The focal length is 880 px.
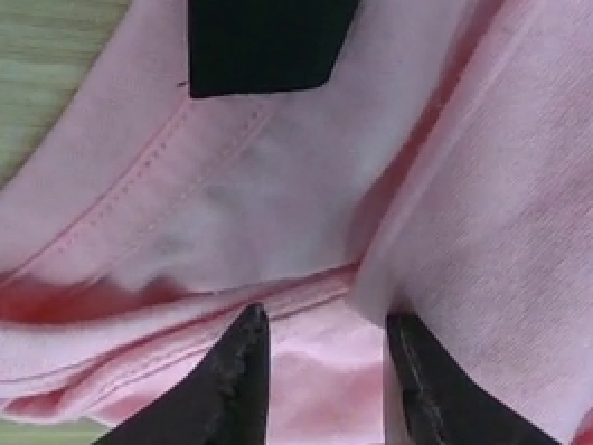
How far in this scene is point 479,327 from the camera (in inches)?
5.79

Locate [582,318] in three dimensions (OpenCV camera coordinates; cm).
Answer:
(4.9, 1.6, 14.6)

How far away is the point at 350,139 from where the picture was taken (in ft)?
0.410

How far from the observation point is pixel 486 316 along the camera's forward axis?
145mm

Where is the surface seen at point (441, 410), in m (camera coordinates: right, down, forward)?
(0.016, 0.021, 0.096)

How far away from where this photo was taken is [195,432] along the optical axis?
91 mm

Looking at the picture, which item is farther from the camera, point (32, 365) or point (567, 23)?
point (32, 365)

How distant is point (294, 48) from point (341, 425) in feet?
0.311

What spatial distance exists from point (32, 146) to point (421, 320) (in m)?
0.068

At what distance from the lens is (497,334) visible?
0.486 ft

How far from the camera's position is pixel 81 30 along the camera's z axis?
0.111 meters

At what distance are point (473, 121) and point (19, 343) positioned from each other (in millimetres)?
82

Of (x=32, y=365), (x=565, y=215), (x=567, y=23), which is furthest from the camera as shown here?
(x=32, y=365)

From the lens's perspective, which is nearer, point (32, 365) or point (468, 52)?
point (468, 52)

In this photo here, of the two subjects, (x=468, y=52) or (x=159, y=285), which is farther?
(x=159, y=285)

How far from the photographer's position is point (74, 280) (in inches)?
5.66

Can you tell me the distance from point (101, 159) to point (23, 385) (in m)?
0.051

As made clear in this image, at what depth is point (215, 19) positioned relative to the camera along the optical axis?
0.105 m

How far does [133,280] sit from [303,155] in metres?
0.038

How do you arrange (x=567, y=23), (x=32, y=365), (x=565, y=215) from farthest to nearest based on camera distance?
(x=32, y=365) → (x=565, y=215) → (x=567, y=23)

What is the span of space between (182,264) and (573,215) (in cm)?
6.2

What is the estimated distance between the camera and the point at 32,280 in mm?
143

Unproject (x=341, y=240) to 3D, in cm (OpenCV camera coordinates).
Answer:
(0.7, 0.3, 14.1)
